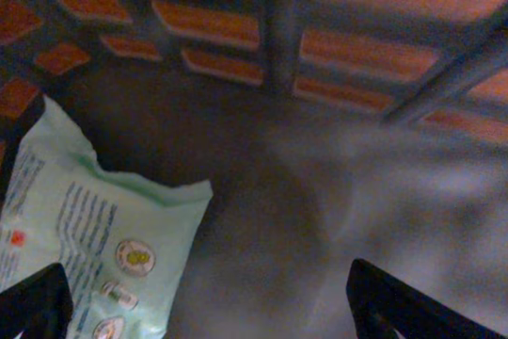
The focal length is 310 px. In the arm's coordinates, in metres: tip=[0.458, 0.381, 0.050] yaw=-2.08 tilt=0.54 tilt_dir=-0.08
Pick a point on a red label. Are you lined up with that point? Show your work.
Red label: pixel (17, 240)
Where the gripper would land: (221, 260)
Error right in the picture ~ -0.070 m
Error up in the picture ~ 0.009 m
Picture right, in the arm's axes = (cos(yaw), sin(yaw)) = (cos(-2.08), sin(-2.08)) = (-0.487, -0.873)
Picture up, in the arm's axes = (-sin(yaw), cos(yaw)) = (0.873, -0.487)
Move = error right * picture right + error up * picture up = -0.070 * (-0.487, -0.873) + 0.009 * (0.873, -0.487) = (0.042, 0.057) m
New position = tip + move = (0.458, 0.381) + (0.042, 0.057) = (0.500, 0.438) m
Length of the move = sqrt(0.042**2 + 0.057**2) = 0.071 m
Lined up (within 0.02 m)? 0.071 >= 0.02, so no
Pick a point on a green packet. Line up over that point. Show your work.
Green packet: pixel (94, 219)
Where the gripper would land: (221, 260)
Error right in the picture ~ -0.037 m
Error up in the picture ~ 0.017 m
Picture right, in the arm's axes = (cos(yaw), sin(yaw)) = (cos(-2.08), sin(-2.08)) = (-0.487, -0.873)
Picture up, in the arm's axes = (-sin(yaw), cos(yaw)) = (0.873, -0.487)
Move = error right * picture right + error up * picture up = -0.037 * (-0.487, -0.873) + 0.017 * (0.873, -0.487) = (0.033, 0.024) m
New position = tip + move = (0.458, 0.381) + (0.033, 0.024) = (0.491, 0.405) m
Length of the move = sqrt(0.033**2 + 0.024**2) = 0.041 m
Already lined up (within 0.02 m)? 0.041 >= 0.02, so no
